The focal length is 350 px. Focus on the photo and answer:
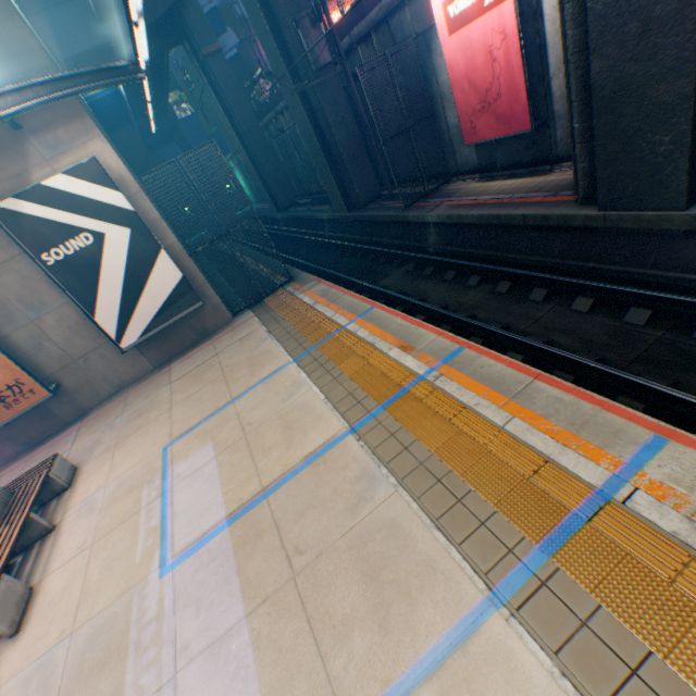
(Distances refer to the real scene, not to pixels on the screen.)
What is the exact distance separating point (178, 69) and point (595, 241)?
47423 mm

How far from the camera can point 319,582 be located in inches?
149

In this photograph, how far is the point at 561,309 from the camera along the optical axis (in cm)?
743

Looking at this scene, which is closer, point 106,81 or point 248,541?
point 248,541

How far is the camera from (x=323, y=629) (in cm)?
341

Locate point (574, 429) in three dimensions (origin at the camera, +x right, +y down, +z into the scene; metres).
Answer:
(2.58, 0.92, 3.96)

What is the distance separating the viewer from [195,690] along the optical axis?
3.46 m

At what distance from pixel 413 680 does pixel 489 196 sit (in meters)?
11.8

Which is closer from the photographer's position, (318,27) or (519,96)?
(519,96)

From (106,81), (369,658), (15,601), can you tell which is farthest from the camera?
(106,81)

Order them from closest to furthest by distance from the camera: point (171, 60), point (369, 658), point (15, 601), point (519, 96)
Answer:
point (369, 658) < point (15, 601) < point (519, 96) < point (171, 60)

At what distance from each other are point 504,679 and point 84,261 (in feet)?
37.4

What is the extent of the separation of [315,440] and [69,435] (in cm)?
898

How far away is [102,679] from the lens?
13.0 feet

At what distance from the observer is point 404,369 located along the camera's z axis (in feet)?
19.8

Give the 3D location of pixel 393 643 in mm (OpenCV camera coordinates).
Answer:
(400, 2620, 3088)

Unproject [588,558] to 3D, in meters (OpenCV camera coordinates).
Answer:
(2.07, 1.81, 2.99)

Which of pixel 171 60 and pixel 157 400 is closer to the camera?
pixel 157 400

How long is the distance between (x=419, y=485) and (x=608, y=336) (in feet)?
15.8

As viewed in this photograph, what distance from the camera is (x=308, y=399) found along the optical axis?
21.4 feet

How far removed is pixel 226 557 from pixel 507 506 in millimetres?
3537

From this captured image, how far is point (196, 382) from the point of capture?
931cm

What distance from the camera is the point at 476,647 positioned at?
9.29 feet
